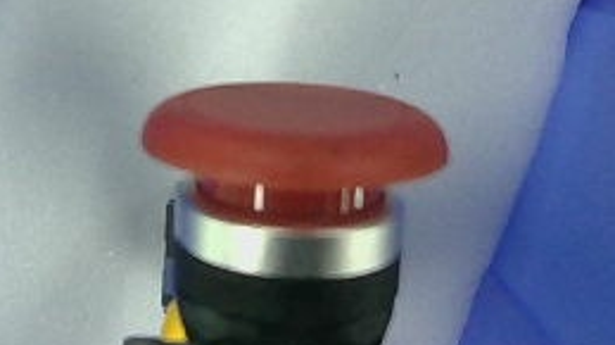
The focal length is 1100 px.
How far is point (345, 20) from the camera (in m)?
0.280
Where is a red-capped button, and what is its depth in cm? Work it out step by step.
Pixel: (276, 151)
Opposite edges: (153, 154), (447, 154)
Size in the image = 447 - 153 = 294 px
Actual size ≈ 4.2 cm
Depth = focal length × actual size / size in the image = 1100 × 4.2 / 294 = 15.7 cm
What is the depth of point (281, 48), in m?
0.281
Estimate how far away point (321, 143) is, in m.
0.149
